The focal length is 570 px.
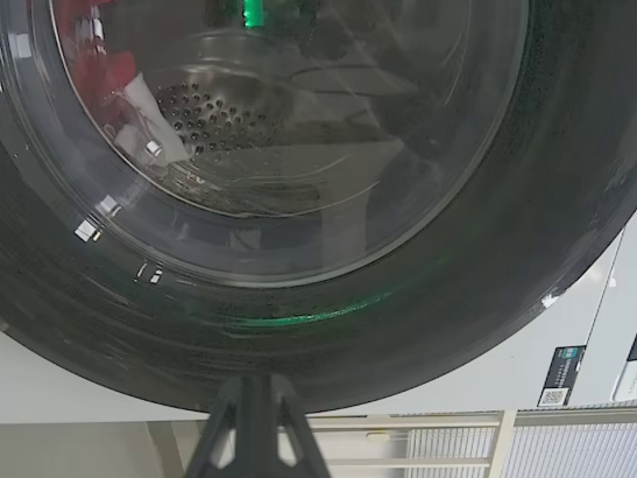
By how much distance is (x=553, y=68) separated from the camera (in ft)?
1.059

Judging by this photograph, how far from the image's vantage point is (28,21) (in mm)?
336

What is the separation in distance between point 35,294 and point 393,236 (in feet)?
0.776

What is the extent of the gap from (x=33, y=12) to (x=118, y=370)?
0.771 feet

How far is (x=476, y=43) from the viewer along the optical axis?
340 millimetres

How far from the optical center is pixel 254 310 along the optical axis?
0.380m

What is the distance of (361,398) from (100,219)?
22.0 cm

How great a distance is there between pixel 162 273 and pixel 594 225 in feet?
0.874

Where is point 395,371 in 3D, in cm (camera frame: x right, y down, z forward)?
(5.2, 9.1, 39.0)

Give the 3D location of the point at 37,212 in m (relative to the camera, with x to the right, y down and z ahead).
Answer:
(-0.174, -0.017, 0.337)

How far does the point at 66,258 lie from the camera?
348 millimetres

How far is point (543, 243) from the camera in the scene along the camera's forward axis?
1.165 ft

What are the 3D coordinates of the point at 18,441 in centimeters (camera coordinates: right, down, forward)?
(-47.7, 32.0, 82.6)

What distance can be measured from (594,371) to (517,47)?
0.269 meters

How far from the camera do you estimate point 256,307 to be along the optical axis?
0.380m

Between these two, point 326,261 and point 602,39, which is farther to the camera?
point 326,261

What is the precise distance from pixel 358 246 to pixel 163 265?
13.3 centimetres

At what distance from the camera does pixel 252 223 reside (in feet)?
1.356

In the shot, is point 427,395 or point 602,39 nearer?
point 602,39

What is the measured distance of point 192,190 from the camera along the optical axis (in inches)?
16.62
